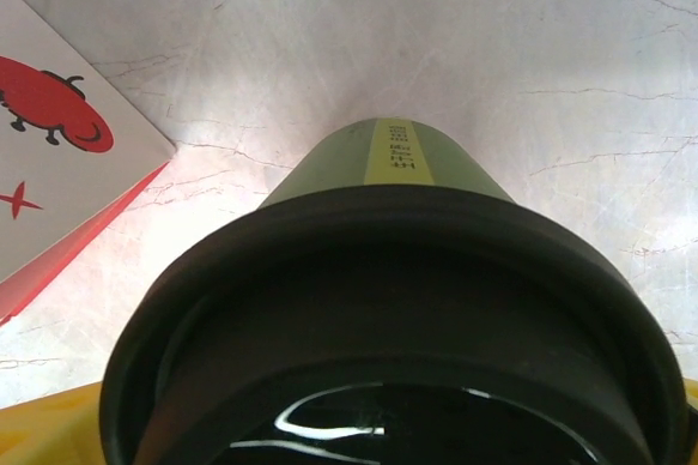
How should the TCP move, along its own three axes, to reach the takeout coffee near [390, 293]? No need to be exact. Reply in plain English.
Relative to the jaws and in their own frame, the takeout coffee near [390, 293] is 0 cm to the right, 4 cm up and 2 cm back.
